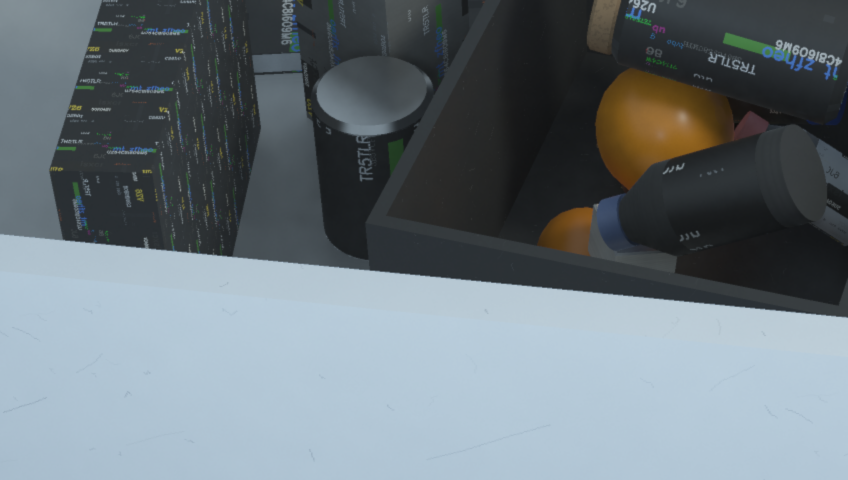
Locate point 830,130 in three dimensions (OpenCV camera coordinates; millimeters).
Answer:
(261, -70, 1645)

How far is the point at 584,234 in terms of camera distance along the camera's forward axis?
149.7cm

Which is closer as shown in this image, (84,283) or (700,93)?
(84,283)

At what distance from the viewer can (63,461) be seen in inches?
41.08

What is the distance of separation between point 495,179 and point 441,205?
0.11 meters

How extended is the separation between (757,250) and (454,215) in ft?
0.67

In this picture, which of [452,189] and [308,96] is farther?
[308,96]

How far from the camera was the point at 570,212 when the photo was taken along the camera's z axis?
4.967 ft

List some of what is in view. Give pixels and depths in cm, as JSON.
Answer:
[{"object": "can", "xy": [362, 139], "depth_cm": 150.8}, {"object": "bottle", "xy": [719, 195], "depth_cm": 136.9}]

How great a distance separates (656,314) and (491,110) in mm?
590

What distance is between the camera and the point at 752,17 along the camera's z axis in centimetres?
142.3

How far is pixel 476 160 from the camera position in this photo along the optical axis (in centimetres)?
150.7

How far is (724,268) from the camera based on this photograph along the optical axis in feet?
5.10

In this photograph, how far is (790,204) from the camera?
1353mm

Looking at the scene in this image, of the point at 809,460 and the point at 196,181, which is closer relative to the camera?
the point at 809,460

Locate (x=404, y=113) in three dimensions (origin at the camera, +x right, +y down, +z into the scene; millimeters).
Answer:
(-12, -75, 1512)

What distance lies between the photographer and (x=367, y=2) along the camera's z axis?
1554 mm

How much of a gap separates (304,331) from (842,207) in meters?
0.63
